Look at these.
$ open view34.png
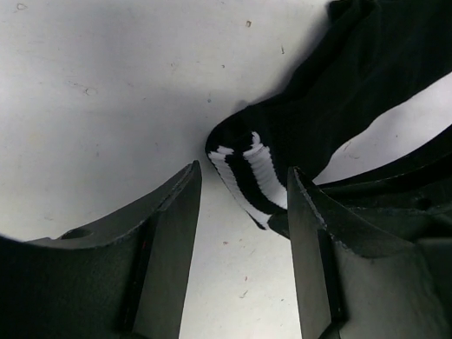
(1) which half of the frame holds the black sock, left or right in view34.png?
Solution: Right
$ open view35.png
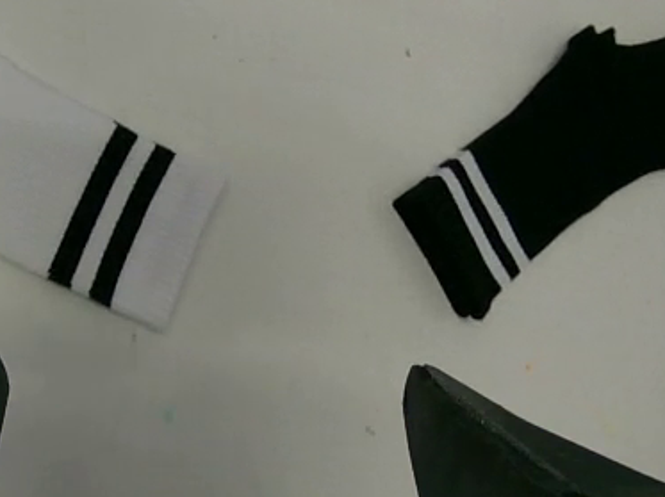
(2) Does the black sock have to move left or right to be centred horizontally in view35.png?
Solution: Left
